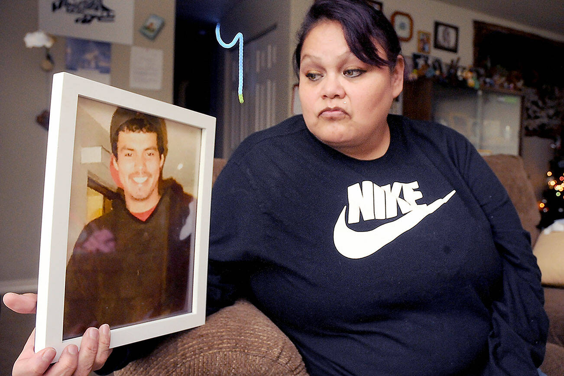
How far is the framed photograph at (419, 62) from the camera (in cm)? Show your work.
Endpoints: (412, 59), (429, 59)
Actual size ≈ 15.4 cm
Size in the image = 429 - 412 = 17 px
Focal length ≈ 420 px
Distance = focal length × actual size / size in the image = 420 × 15.4 / 17 = 380.5 cm
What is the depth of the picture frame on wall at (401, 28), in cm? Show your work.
Endpoints: (395, 11), (409, 40)
Actual size ≈ 30.3 cm
Size in the image = √((409 - 395)² + (40 - 11)²) = 32 px
Distance = focal length × actual size / size in the image = 420 × 30.3 / 32 = 397.7 cm
